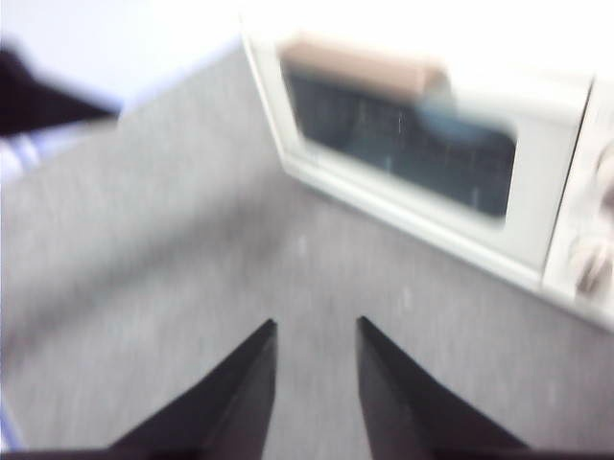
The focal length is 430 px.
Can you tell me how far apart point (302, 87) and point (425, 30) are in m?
0.143

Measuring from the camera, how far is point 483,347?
339mm

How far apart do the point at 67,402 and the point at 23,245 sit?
26.2cm

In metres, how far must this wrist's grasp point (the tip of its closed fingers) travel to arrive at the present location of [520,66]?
0.197

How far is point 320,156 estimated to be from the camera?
0.443 m

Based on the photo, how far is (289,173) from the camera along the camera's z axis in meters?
0.541

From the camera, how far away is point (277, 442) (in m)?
0.320

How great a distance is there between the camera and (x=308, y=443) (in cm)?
31.5

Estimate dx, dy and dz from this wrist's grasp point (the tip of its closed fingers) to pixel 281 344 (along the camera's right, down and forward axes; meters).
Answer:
(-0.030, 0.071, 0.253)

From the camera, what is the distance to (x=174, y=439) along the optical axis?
68 mm

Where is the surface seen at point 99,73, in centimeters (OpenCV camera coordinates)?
(-36.5, -26.4, 73.8)

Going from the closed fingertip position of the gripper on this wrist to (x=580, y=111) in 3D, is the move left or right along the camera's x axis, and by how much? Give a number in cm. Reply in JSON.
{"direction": "right", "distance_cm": 13.8}

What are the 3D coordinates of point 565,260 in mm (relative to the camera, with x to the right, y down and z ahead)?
(171, 22, 297)

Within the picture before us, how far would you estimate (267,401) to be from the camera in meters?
0.105

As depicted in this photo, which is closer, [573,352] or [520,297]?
[573,352]

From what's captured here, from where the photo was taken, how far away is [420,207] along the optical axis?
0.383 m

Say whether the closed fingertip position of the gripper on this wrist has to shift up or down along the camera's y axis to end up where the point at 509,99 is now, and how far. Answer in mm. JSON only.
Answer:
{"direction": "up", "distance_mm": 105}

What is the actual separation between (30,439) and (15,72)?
301 mm

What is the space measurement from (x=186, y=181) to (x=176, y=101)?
24.1cm

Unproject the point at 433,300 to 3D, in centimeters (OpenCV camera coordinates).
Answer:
(10.3, 6.2, 37.6)

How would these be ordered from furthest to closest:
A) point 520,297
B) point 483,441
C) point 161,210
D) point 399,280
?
point 161,210, point 399,280, point 520,297, point 483,441

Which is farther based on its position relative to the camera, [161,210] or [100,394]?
[161,210]

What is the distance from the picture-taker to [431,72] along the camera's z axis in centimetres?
26.4

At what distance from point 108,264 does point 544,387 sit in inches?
17.39

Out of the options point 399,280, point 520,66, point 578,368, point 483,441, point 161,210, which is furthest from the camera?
point 161,210

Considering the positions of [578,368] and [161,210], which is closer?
[578,368]

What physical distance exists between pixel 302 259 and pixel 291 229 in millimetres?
47
